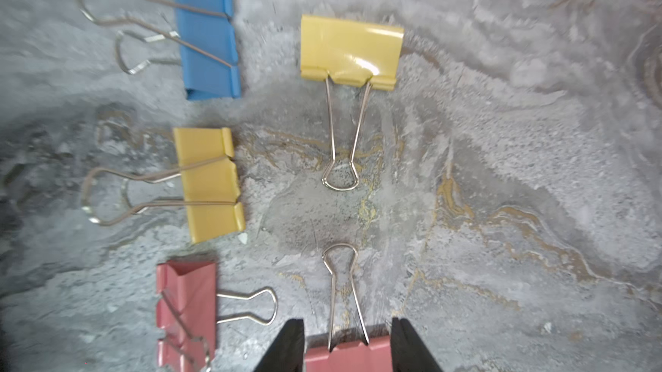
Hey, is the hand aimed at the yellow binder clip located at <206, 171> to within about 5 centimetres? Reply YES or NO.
NO
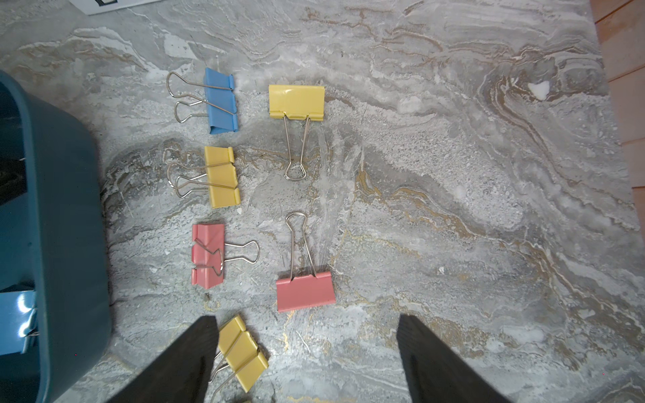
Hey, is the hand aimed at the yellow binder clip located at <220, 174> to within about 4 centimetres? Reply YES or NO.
NO
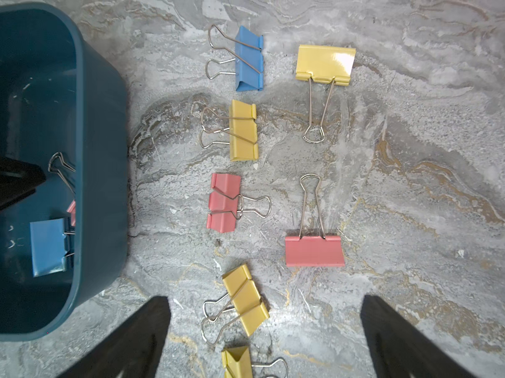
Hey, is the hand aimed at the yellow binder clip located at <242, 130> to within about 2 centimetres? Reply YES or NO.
NO
